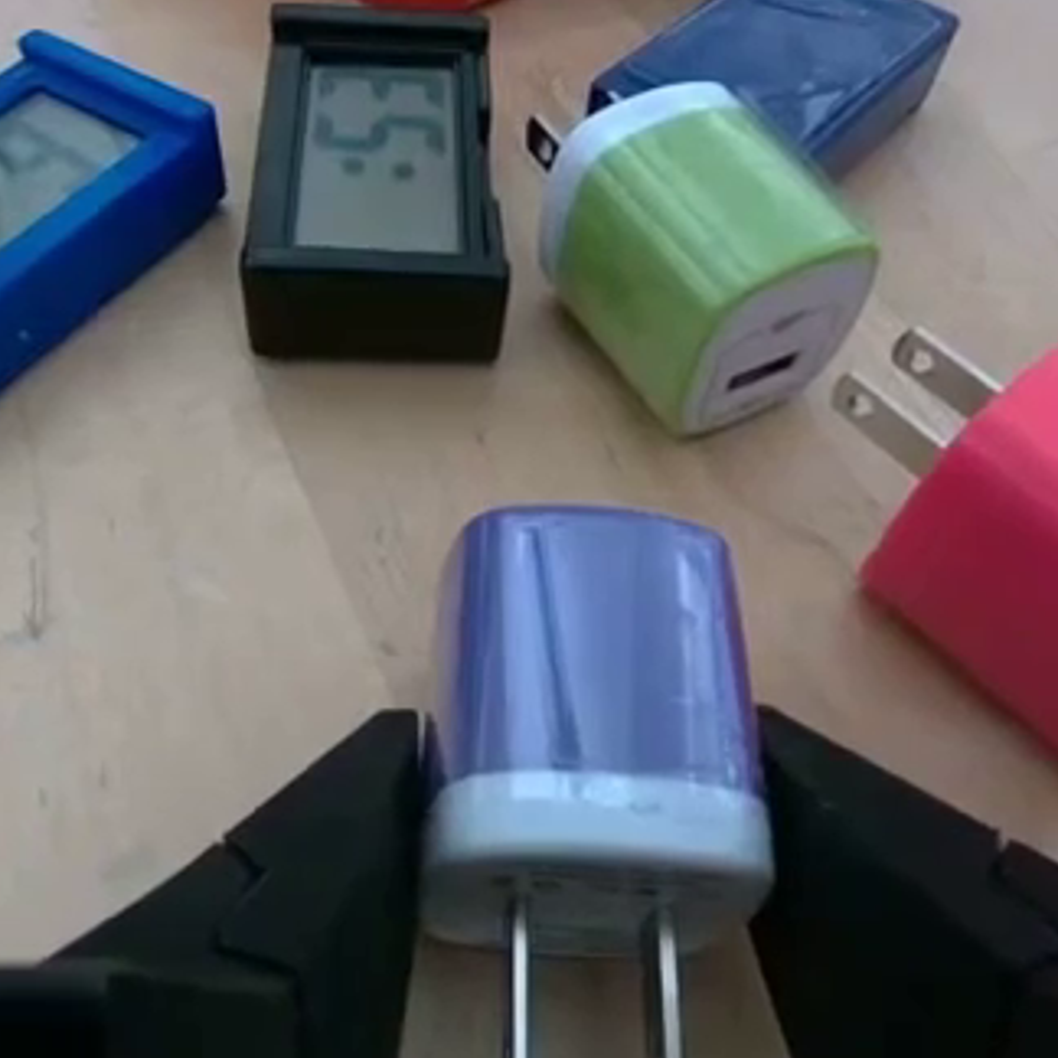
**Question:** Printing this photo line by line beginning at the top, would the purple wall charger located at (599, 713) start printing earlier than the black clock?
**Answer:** no

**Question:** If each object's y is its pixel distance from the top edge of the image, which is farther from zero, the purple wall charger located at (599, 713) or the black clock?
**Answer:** the purple wall charger

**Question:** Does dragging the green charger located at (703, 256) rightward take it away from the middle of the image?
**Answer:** yes

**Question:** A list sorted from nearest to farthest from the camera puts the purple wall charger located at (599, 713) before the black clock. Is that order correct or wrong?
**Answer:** correct

